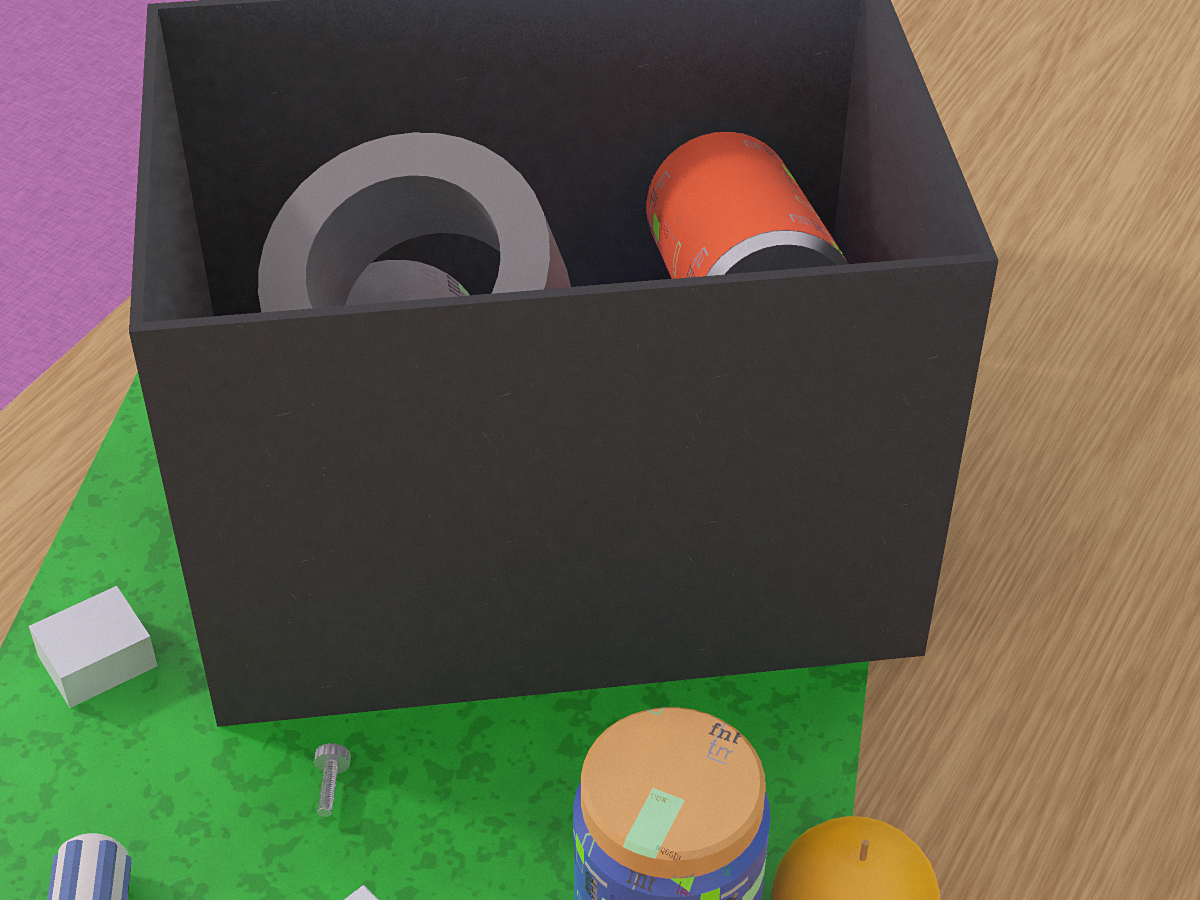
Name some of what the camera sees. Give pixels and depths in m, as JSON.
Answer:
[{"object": "bolt", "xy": [330, 767], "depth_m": 0.802}, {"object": "block", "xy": [93, 646], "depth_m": 0.832}]

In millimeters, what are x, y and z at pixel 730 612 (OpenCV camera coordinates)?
(53, 66, 817)

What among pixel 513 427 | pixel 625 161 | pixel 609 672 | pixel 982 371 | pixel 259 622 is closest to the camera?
pixel 513 427

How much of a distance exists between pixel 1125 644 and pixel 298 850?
36.0 cm

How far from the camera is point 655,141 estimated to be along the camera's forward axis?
0.89 m

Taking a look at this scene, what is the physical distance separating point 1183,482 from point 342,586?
1.321 ft

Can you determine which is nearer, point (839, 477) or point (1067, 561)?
point (839, 477)

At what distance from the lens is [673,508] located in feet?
2.52

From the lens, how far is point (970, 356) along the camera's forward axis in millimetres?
730

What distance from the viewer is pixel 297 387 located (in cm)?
69.9

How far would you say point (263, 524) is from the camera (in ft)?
2.45

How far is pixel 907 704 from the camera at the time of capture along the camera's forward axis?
837mm

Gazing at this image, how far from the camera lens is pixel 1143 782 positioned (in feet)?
2.66

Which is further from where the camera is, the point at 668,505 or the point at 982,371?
the point at 982,371

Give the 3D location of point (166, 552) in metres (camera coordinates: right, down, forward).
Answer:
(-0.194, 0.046, 0.895)

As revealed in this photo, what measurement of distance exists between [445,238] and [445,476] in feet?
0.66

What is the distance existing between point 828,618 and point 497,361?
20.8 cm

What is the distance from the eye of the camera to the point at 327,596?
77.9cm
